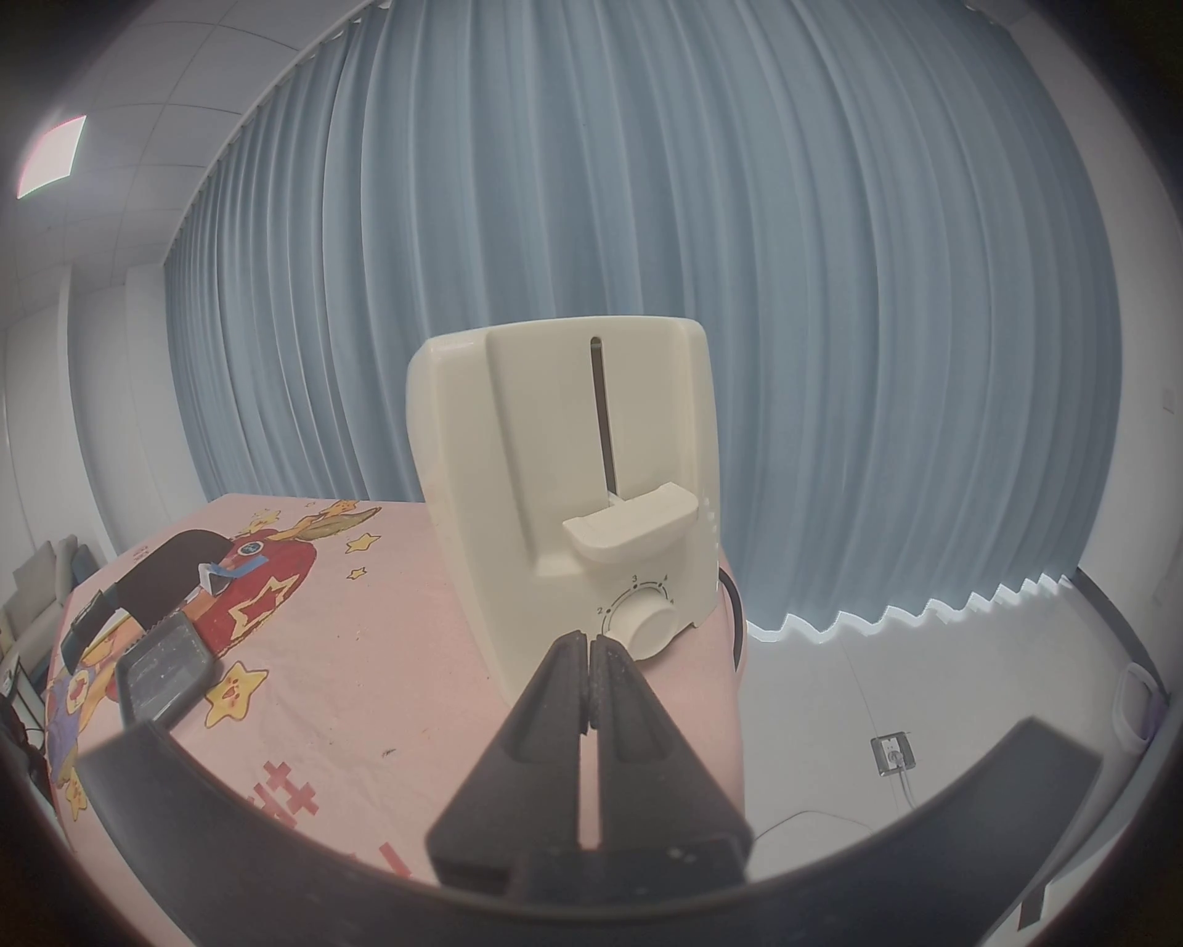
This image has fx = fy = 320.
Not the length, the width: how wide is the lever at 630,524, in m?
About 0.022 m.
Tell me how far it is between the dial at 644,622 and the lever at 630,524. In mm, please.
It's about 45 mm.
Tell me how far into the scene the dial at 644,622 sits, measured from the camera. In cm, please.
Maybe 12.0 cm.
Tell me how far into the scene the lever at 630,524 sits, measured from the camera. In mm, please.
Estimated at 107 mm.
